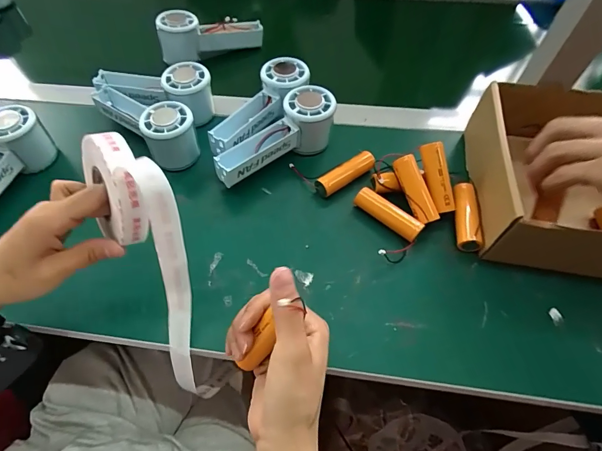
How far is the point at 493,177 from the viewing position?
0.366 m

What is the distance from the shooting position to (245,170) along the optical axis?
15.31 inches

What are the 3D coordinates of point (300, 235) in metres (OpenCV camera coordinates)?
(-0.002, 0.010, 0.379)

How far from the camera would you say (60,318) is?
320mm

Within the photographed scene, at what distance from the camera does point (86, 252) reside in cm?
25.3

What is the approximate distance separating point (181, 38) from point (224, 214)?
29.0 centimetres

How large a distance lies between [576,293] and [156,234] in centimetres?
37.4

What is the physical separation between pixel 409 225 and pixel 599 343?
18.2 centimetres

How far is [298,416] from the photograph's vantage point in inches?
8.52

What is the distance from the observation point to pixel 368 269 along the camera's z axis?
36.4cm

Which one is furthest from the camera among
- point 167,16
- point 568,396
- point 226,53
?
point 226,53

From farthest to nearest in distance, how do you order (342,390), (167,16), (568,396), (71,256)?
(342,390) > (167,16) > (568,396) > (71,256)

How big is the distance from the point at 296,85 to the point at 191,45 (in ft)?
0.700

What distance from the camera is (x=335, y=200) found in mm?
409

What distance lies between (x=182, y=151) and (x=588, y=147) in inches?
14.56

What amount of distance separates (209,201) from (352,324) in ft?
0.651

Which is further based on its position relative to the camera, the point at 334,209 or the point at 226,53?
the point at 226,53

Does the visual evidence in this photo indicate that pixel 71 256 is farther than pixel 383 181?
No

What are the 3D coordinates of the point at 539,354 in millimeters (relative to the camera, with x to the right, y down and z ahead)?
(198, 108, 328)

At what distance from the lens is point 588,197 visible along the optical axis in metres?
0.410

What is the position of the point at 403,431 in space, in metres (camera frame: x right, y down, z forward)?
(0.191, 0.390, 0.712)

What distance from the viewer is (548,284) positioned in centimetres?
36.2

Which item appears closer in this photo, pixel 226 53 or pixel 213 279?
pixel 213 279
